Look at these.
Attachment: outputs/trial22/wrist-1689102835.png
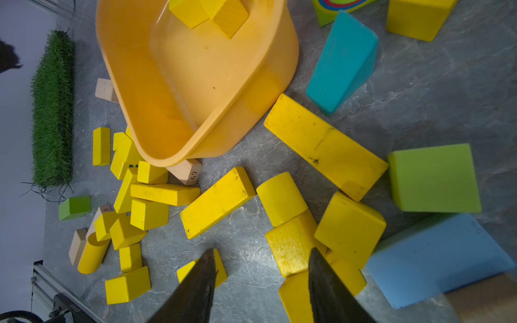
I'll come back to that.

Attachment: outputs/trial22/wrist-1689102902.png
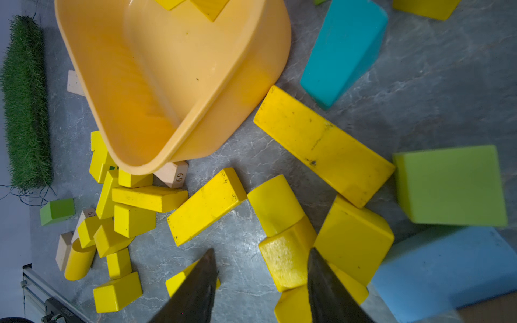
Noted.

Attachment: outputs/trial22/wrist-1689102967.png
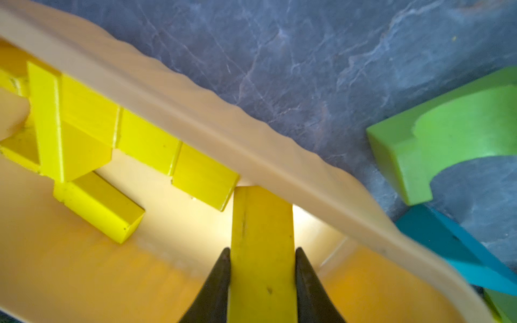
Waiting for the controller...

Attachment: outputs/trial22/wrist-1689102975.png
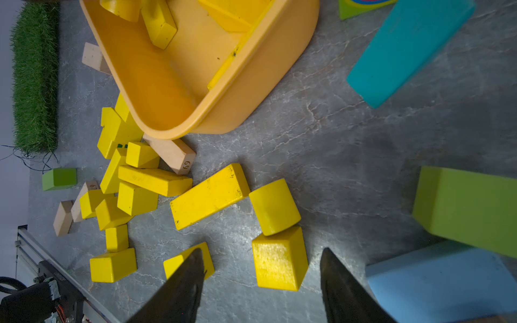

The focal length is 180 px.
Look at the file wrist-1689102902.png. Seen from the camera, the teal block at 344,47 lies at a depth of 9.7 centimeters.
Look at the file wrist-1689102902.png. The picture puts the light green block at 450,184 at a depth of 7.7 centimeters.
